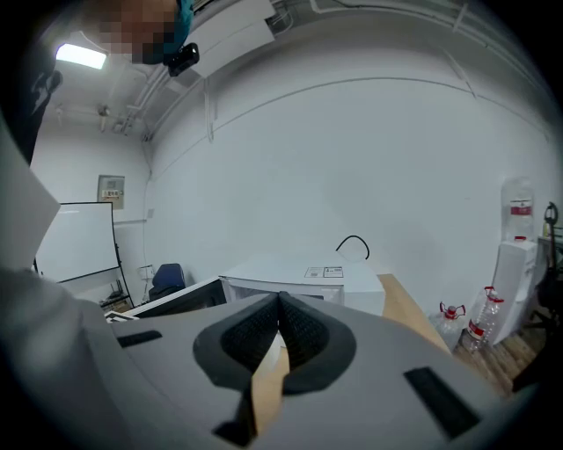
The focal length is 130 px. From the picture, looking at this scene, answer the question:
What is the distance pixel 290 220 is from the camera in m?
0.815

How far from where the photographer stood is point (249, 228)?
3.046ft

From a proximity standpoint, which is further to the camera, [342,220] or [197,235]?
[197,235]

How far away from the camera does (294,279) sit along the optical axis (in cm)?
28.3

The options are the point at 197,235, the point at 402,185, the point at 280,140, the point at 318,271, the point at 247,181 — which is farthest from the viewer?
the point at 197,235

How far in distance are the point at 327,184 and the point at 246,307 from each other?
761 millimetres

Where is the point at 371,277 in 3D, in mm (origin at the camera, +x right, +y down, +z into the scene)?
(185, 107, 233)

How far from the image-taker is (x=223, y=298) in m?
0.341

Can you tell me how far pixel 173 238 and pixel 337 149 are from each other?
183.1 cm

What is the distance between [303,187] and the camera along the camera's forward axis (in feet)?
2.534

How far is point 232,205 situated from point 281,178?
42.7 centimetres

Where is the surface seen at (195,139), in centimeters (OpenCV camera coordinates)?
(-90.7, -91.0, 111.3)

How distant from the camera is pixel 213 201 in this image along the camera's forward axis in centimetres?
104.1

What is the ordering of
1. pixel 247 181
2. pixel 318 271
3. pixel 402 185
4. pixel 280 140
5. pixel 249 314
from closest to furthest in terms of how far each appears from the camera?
pixel 249 314
pixel 318 271
pixel 402 185
pixel 280 140
pixel 247 181

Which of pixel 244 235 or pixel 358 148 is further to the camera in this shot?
pixel 244 235

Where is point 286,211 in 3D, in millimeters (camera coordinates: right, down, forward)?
(29, -87, 822)

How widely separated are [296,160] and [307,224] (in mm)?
404

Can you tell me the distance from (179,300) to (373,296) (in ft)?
1.311

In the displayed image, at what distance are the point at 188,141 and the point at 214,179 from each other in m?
0.737

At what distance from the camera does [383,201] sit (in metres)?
0.616

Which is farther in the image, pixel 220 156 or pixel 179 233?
pixel 179 233

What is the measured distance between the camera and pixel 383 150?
1.924 ft

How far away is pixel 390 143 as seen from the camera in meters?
0.566
